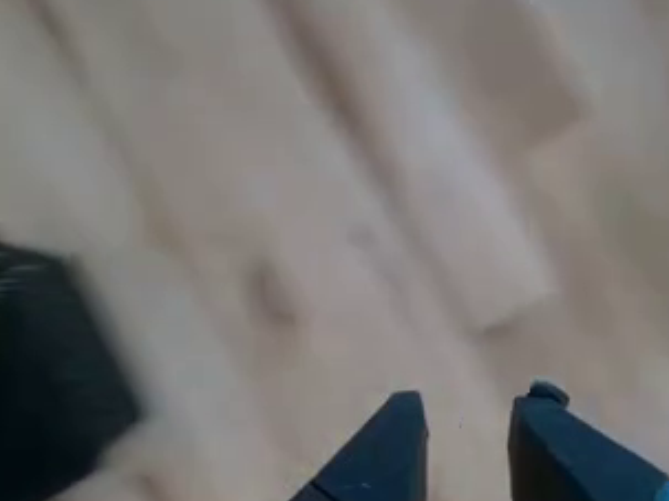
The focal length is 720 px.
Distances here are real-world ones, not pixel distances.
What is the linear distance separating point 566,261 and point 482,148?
5.3cm

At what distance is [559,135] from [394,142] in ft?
0.212

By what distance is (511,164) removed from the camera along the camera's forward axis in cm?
27.1

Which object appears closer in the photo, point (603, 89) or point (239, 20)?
point (603, 89)

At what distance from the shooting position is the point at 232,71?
0.317 meters

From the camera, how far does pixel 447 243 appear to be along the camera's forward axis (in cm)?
28.2

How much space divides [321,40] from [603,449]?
247 millimetres

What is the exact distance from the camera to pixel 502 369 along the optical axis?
27.4 cm

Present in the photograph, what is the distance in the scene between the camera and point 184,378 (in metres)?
0.332

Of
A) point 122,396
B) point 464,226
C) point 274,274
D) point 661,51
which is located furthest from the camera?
point 122,396

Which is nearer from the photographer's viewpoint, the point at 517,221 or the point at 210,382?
the point at 517,221

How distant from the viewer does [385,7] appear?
28.8 centimetres

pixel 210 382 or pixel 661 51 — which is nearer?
pixel 661 51

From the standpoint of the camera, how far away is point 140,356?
34.2 cm

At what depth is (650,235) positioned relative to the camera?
9.89 inches

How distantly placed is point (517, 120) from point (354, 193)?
2.80 inches

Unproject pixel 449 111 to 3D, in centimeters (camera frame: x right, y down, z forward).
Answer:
(4.5, -5.3, 27.9)

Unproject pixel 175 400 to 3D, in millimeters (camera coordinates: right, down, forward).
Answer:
(-72, 69, 335)

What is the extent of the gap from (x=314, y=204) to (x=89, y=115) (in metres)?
0.121

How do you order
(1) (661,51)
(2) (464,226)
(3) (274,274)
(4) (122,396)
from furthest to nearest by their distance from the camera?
1. (4) (122,396)
2. (3) (274,274)
3. (2) (464,226)
4. (1) (661,51)

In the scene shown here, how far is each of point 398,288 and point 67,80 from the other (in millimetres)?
187

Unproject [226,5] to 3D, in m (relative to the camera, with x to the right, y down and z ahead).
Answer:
(-0.044, -0.103, 0.316)

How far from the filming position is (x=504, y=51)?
0.270 m
